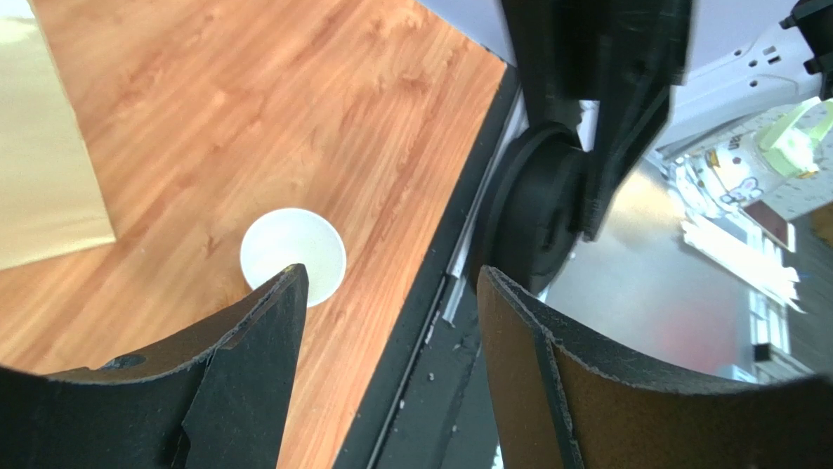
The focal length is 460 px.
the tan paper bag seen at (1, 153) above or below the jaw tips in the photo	above
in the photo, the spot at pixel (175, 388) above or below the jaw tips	below
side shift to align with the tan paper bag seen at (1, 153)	22 centimetres to the left
